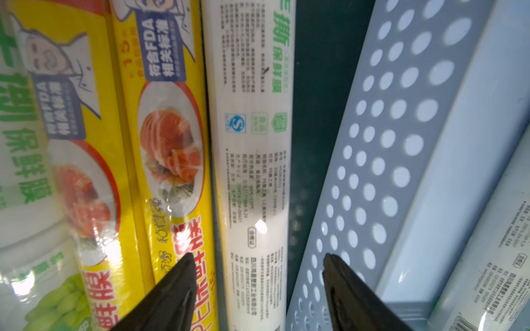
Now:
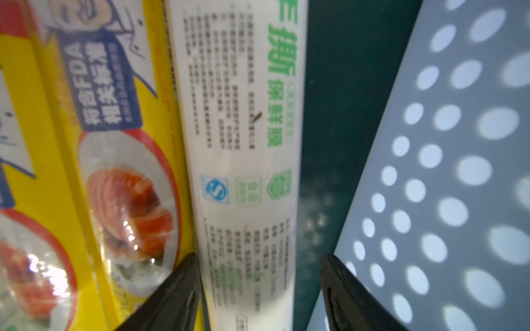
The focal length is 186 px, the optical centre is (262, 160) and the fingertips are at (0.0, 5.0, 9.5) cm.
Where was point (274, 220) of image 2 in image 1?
[276, 148]
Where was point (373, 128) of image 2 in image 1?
[343, 100]
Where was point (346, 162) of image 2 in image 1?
[324, 129]
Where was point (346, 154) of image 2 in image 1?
[324, 122]
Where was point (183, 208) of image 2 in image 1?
[206, 150]
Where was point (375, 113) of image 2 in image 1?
[344, 90]
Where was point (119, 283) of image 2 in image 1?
[160, 207]
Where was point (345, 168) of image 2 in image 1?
[324, 133]
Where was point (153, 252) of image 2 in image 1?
[187, 180]
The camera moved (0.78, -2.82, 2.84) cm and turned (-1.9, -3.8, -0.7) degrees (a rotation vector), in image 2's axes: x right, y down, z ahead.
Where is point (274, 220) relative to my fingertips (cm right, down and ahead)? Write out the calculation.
Same point in image 1: (276, 148)
Lens distortion: small
With the camera's turn undone = (276, 148) rotated by (1.9, 3.8, 0.7) degrees = (289, 142)
Parallax in y = 142 − 220 = -78 px
Pixels from centre = 142 − 160 = -18 px
Depth = (focal length × move down − pixels from centre × move ahead) / parallax = (186 × (-2.82) − (-18) × 2.84) / (-78) = (-524.52 − (-51.12)) / (-78) = -473.4 / (-78) = 6.1 cm
Right of the camera ≈ 0.4 cm
Down from the camera ≈ 1.8 cm
Offset = (right, down, depth) − fingertips = (0.4, 1.8, 6.1) − (0.0, 5.0, 9.5) = (0.4, -3.2, -3.4) cm
Would closing now pinch that exact spot? no
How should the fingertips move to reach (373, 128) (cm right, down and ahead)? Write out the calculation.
Same point in image 1: (343, 100)
Lens distortion: small, but non-square pixels can throw off triangulation
Estimated depth ≈ 10.6 cm
Right of the camera = (x − centre x) × depth / focal length = (373 − 262) × 10.6 / 186 = 6.3 cm
Down from the camera = (y − centre y) × depth / focal length = (128 − 160) × 10.6 / 186 = -1.8 cm
Offset = (right, down, depth) − fingertips = (6.3, -1.8, 10.6) − (0.0, 5.0, 9.5) = (6.3, -6.8, 1.1) cm
Would closing now pinch that exact spot? no
